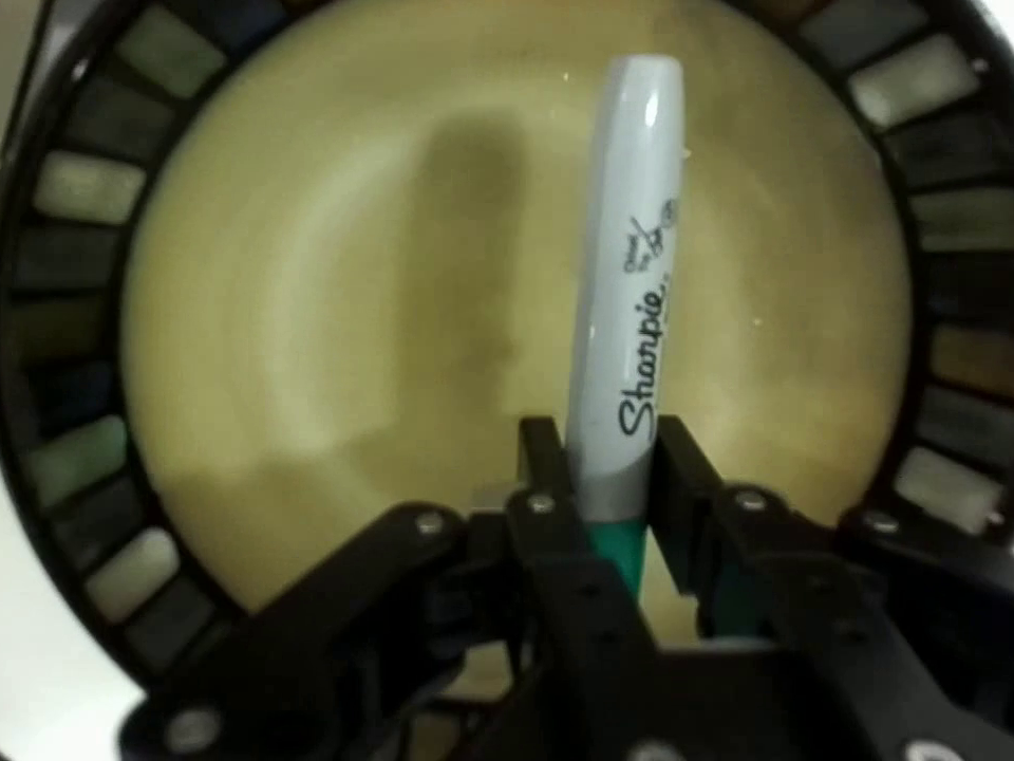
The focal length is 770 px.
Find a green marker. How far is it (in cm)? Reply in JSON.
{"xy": [625, 317], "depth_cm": 14.4}
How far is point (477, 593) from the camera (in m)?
0.120
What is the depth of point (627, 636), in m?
0.089
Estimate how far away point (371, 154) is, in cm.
16.3
